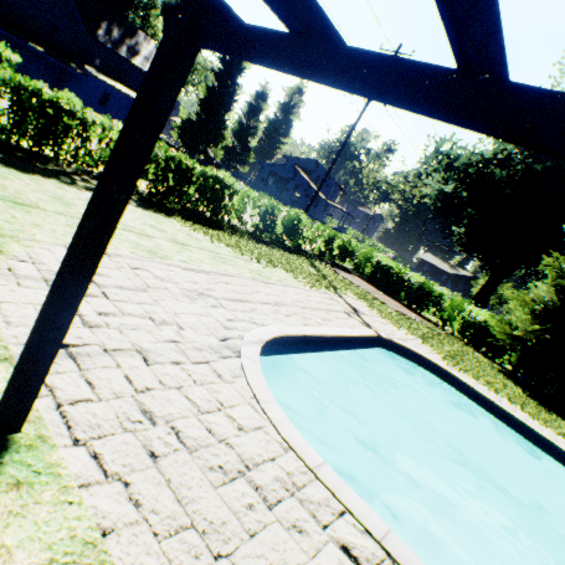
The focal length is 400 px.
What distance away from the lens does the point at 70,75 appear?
38637 mm

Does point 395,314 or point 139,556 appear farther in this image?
point 395,314

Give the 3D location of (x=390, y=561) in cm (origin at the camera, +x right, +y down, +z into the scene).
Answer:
(94, 249, 382)

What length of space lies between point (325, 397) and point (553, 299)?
1266cm

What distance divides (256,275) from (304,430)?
4.51 metres

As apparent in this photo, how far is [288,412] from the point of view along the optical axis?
10454mm

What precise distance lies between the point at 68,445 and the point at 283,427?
8.09ft

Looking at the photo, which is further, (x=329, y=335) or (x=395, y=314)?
(x=395, y=314)

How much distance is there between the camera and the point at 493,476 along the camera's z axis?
40.4 feet

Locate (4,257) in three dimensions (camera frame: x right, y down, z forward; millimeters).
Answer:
(-3544, -316, 4725)

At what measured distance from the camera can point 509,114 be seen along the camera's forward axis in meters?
1.27

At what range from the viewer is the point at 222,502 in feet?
10.8

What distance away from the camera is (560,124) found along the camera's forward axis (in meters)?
1.20

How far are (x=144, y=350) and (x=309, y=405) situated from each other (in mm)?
7608

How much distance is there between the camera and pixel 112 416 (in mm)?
3420

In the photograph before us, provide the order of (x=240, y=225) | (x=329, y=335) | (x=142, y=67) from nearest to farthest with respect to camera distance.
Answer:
(x=329, y=335)
(x=240, y=225)
(x=142, y=67)

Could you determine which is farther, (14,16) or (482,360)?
(14,16)

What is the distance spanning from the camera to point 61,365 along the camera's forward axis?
3.61 m

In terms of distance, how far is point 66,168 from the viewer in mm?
10769

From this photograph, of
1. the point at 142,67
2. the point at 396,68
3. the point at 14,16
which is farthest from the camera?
the point at 142,67

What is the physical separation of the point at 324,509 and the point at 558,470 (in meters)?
10.7

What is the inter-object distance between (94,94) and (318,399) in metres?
40.4

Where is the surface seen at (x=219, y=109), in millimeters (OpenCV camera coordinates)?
(-7265, -19522, 43259)
